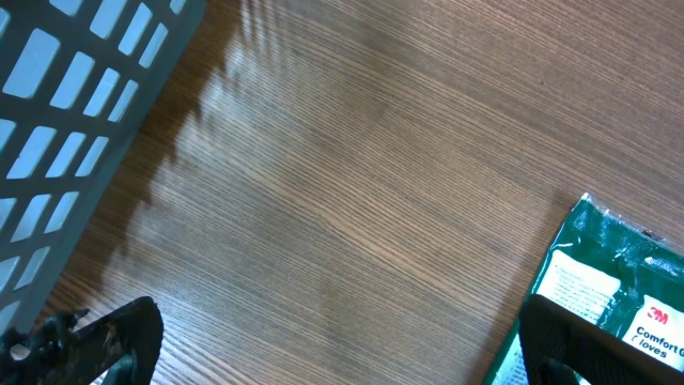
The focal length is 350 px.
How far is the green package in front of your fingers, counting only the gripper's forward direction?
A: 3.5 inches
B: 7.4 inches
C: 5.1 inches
C
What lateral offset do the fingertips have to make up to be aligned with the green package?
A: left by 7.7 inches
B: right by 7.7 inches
B
